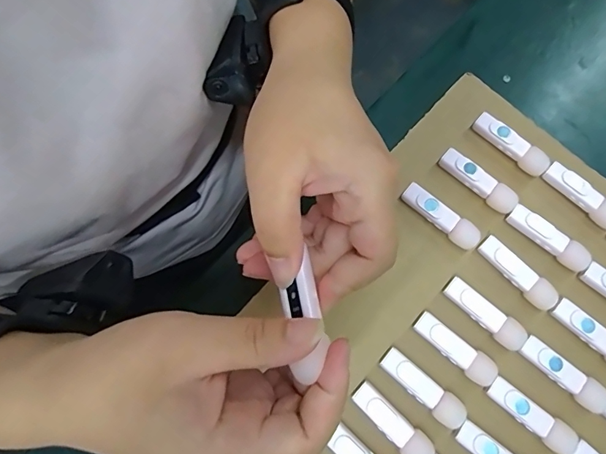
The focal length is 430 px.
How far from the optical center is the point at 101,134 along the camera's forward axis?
0.241 metres

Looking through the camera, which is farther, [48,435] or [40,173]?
[40,173]

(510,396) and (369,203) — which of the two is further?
(510,396)

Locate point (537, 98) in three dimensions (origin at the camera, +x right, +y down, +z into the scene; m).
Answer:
(0.195, -0.107, 0.328)

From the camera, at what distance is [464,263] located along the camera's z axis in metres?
0.309

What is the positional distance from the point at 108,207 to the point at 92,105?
7.1cm

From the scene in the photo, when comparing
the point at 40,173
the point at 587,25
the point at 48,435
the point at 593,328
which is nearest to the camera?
the point at 48,435

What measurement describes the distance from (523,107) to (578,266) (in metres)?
0.135

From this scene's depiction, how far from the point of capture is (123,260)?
0.270m

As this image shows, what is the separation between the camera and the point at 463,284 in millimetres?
299

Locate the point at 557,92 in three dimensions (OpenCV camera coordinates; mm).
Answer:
(213, -112, 326)

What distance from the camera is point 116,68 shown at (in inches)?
8.81

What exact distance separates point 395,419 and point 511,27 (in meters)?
0.326

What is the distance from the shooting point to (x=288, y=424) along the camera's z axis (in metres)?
0.181

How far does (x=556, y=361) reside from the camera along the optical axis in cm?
27.8

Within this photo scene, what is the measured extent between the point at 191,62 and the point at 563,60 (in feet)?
0.979

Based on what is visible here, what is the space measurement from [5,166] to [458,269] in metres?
0.273

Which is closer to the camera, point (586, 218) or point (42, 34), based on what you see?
point (42, 34)

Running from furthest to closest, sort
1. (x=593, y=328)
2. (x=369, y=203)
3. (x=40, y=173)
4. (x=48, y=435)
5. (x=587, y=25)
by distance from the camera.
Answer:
1. (x=587, y=25)
2. (x=593, y=328)
3. (x=40, y=173)
4. (x=48, y=435)
5. (x=369, y=203)

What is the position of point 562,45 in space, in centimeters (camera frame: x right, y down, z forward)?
(22.2, -15.5, 33.1)

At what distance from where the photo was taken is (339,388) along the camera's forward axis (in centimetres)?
18.6

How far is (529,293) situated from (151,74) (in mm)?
278

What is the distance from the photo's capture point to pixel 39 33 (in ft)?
0.646
